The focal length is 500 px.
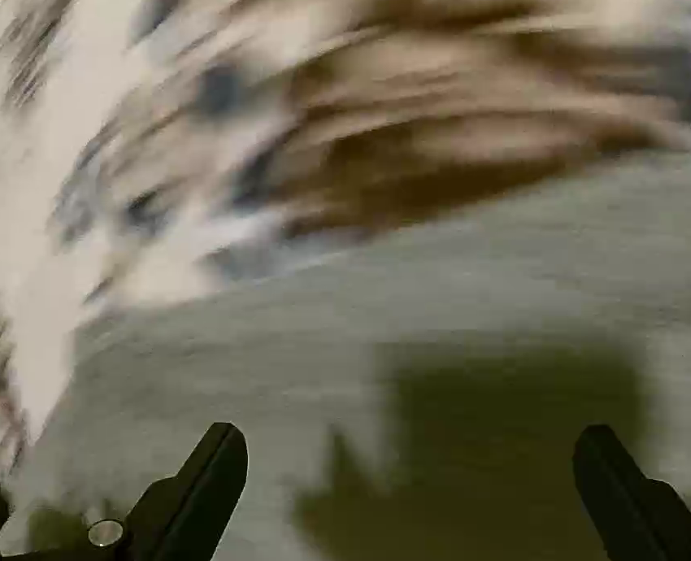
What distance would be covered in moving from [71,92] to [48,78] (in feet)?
0.093

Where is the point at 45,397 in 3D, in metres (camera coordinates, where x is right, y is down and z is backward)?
(-0.122, 0.045, -0.170)

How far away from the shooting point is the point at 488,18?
84 millimetres

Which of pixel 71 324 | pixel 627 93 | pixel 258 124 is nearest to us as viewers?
pixel 627 93

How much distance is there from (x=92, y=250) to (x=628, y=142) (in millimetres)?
148

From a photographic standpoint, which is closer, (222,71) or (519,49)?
(519,49)

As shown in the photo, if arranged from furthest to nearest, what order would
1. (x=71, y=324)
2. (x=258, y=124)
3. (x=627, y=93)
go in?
(x=71, y=324) → (x=258, y=124) → (x=627, y=93)

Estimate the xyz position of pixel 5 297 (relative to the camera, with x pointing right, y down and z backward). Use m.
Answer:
(-0.151, 0.006, -0.183)

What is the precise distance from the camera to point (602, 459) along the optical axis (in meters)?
0.078

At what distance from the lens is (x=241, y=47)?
0.112m

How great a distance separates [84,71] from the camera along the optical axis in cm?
14.8

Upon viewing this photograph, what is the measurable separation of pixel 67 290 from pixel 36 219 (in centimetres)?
3.6

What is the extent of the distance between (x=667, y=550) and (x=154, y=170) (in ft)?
0.471

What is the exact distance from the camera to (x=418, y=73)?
3.60 inches

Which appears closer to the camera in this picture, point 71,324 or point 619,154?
point 619,154

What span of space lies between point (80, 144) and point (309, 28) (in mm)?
93

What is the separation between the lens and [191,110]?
0.120 m

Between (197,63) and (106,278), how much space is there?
0.225 feet

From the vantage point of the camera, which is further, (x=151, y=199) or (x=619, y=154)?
(x=151, y=199)

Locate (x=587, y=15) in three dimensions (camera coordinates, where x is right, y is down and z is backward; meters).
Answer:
(0.043, -0.050, -0.075)

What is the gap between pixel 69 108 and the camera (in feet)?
0.500

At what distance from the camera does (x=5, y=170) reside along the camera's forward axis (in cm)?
18.3

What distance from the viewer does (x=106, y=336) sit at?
0.144 meters
